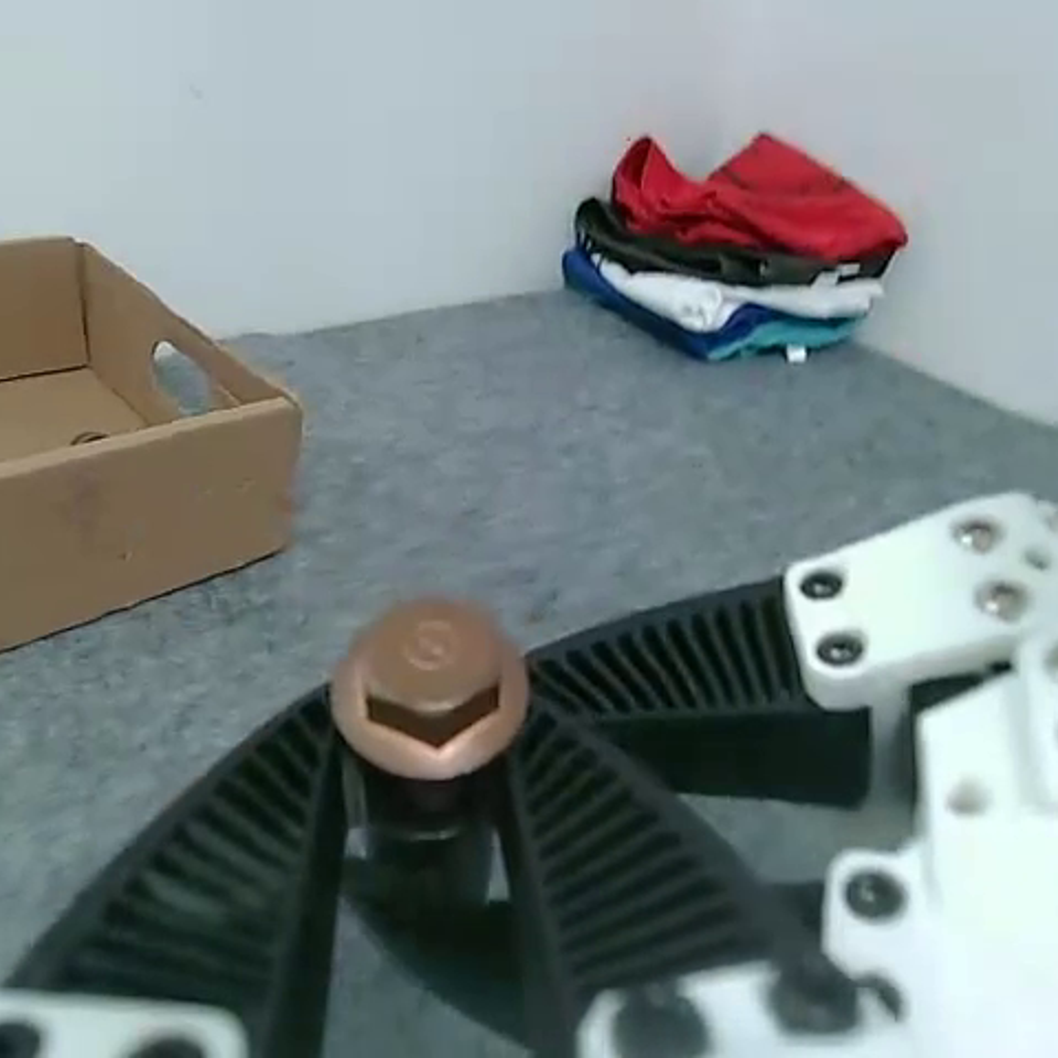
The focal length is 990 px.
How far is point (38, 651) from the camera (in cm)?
33.5
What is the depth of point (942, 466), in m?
0.556
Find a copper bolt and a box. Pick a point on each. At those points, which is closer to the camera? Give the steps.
Copper bolt: at (433, 682), depth: about 10.0 cm
Box: at (1, 483), depth: about 30.1 cm
Comparison: 10.0 < 30.1
Answer: copper bolt
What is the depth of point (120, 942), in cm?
8.0
